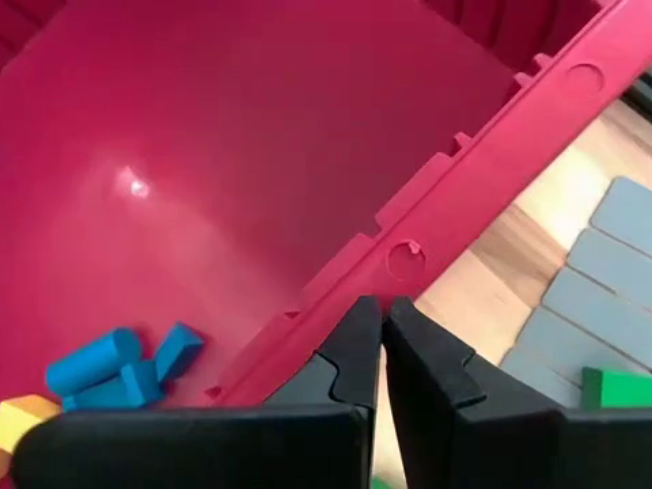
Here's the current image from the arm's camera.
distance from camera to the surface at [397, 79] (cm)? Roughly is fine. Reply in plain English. Looking through the camera, the surface at [397, 79] is about 33cm away.
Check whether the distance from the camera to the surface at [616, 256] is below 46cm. Yes
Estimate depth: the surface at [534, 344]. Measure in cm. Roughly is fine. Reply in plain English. The estimated depth of the surface at [534, 344] from the camera is 29cm.
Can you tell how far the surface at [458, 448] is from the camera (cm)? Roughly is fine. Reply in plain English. The surface at [458, 448] is at a depth of 6cm.
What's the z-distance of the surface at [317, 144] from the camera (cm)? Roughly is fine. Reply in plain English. Relative to the camera, the surface at [317, 144] sits at a depth of 34cm.
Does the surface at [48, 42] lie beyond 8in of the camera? Yes
